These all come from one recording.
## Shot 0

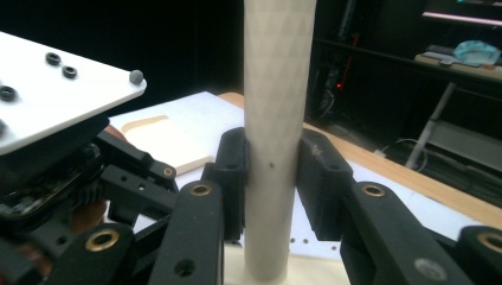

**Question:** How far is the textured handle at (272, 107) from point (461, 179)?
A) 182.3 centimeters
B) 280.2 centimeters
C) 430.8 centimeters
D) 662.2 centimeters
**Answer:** A

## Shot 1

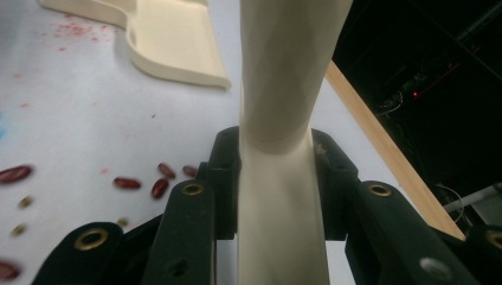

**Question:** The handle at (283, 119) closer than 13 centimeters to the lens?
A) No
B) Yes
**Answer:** B

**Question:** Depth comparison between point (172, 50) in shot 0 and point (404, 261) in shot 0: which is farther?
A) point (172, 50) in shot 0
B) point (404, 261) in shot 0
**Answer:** A

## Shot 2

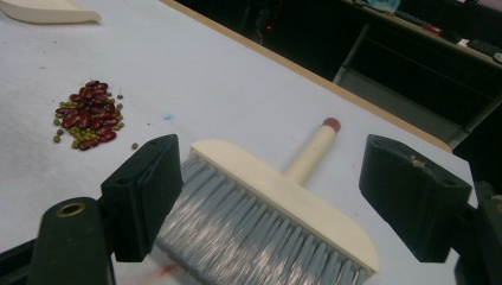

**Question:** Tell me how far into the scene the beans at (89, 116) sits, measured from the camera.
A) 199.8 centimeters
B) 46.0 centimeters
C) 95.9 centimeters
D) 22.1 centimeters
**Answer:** D

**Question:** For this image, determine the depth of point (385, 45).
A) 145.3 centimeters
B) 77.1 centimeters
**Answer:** A

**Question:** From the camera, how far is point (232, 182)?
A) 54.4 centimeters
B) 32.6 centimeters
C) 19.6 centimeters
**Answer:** C

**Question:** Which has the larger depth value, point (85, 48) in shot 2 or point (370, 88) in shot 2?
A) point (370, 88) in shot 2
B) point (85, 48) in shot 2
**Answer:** A

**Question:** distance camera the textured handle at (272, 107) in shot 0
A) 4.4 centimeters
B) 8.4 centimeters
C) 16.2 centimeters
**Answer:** B

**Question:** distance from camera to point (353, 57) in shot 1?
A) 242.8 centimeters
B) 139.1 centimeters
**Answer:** B

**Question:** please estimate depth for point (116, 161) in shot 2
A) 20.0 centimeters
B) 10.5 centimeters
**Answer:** A

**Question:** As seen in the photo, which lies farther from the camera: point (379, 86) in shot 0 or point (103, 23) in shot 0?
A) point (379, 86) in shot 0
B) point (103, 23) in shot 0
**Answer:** A

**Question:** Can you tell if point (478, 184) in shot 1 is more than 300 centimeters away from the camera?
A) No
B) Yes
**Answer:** A

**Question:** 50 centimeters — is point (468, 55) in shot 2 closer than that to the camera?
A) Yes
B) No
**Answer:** B

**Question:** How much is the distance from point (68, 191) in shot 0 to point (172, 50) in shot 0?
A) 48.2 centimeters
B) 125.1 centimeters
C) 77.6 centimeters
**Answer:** B

